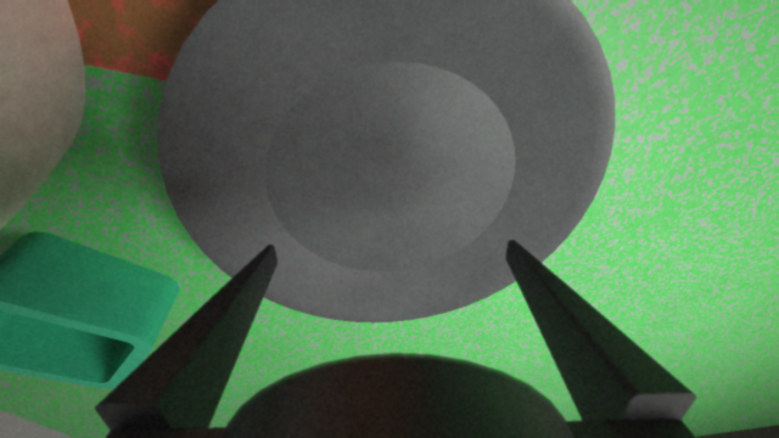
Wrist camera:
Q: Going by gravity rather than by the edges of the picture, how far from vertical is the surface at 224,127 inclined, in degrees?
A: 70
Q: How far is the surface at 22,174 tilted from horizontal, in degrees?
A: 85
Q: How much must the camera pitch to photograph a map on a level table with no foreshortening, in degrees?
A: 41
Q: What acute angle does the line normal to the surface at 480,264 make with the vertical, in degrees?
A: 19
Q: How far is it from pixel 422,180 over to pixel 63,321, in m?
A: 0.193
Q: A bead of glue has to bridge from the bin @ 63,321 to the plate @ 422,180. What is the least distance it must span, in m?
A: 0.049
